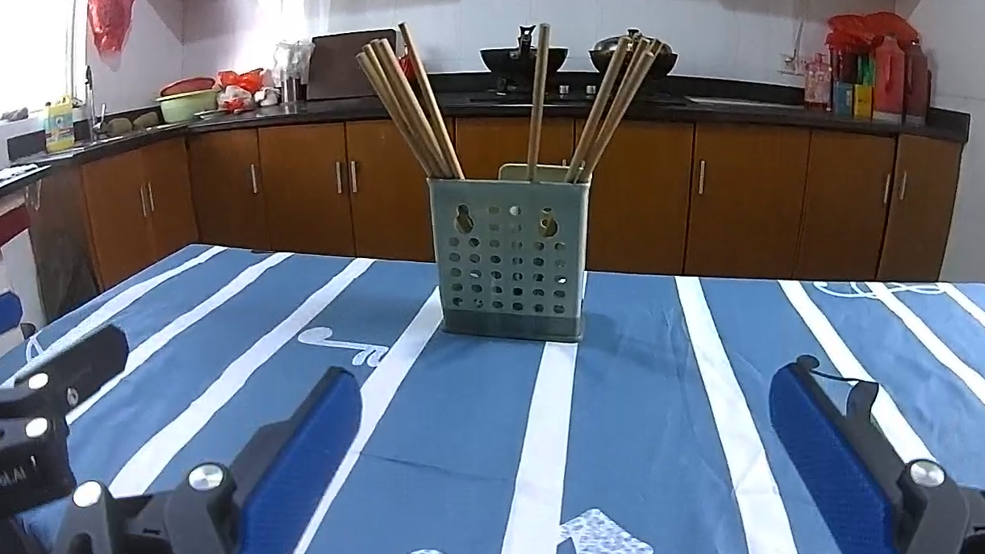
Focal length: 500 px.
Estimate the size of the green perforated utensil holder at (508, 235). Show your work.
Actual size: about 15.4 cm
Edges: (502, 336), (509, 163)
Size in pixels = sqrt((509 - 502)^2 + (336 - 163)^2) = 173 px
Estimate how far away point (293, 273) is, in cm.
53.8
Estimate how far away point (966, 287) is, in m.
0.538
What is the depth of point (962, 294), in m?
0.517
